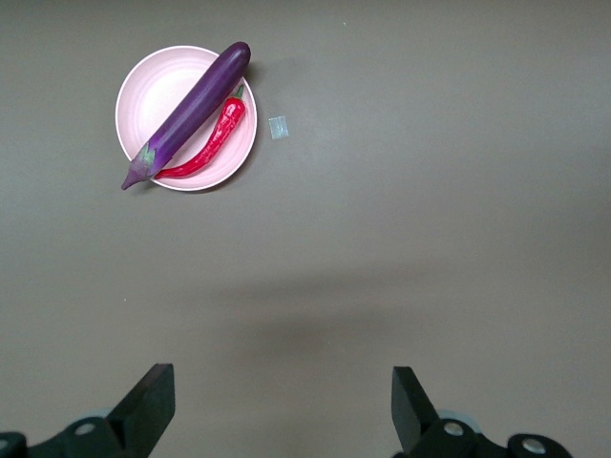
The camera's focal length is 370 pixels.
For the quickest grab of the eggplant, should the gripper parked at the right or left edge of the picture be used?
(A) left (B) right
A
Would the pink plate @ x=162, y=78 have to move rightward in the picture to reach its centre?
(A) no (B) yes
B
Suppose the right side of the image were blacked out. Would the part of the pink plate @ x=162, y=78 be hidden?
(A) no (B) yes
A
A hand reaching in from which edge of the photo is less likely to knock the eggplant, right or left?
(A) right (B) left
A
